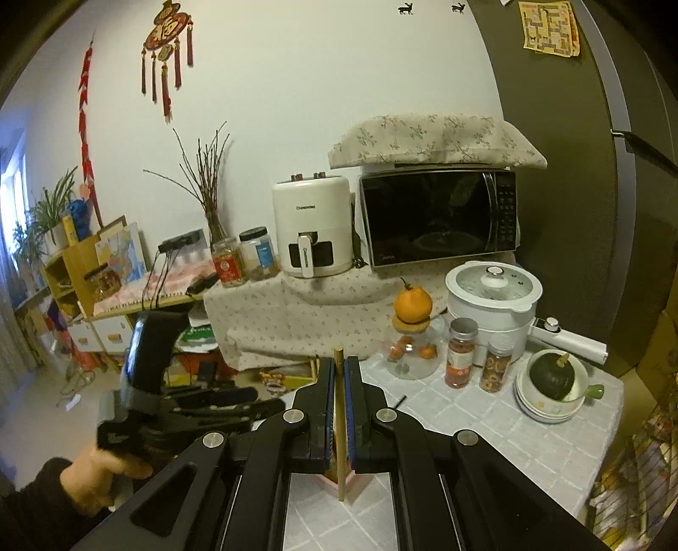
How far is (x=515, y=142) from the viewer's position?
478 millimetres

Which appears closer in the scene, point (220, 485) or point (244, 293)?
point (220, 485)

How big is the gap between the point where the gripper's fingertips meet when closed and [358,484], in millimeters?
307

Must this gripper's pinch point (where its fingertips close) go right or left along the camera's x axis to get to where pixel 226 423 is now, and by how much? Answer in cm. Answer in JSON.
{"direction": "left", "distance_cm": 8.4}

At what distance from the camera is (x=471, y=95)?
690 millimetres

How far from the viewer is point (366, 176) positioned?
0.587 m

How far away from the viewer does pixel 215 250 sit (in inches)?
29.94

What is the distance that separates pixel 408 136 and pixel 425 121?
61mm

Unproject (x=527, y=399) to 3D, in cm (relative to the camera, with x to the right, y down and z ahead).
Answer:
(35.2, 19.1, 37.1)

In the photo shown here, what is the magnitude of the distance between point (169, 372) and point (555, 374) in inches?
56.77

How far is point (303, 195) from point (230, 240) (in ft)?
0.956

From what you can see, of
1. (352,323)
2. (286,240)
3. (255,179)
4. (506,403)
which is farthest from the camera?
(255,179)

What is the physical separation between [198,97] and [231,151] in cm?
32.3

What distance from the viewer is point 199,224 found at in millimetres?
965

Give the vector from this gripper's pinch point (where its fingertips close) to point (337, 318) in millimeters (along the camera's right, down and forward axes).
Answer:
(-12, 26, 684)

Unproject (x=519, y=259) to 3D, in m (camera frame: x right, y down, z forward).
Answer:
(0.712, -0.156, 0.858)

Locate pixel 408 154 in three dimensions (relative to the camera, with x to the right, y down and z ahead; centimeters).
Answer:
(15.8, -33.8, 53.1)

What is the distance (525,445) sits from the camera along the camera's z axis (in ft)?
1.077

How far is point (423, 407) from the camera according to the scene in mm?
477

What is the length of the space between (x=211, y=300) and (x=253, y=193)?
0.439 meters

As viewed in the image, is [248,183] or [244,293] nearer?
[244,293]

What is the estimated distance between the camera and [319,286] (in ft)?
2.534

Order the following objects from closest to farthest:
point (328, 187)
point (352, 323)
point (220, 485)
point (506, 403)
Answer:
point (220, 485)
point (506, 403)
point (328, 187)
point (352, 323)

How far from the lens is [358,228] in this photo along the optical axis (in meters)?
0.740

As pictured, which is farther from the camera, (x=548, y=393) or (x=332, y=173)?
(x=332, y=173)

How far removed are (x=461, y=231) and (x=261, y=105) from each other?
2.744 feet

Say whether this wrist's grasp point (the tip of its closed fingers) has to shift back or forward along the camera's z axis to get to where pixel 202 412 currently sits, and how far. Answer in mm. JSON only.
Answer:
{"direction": "forward", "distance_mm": 44}
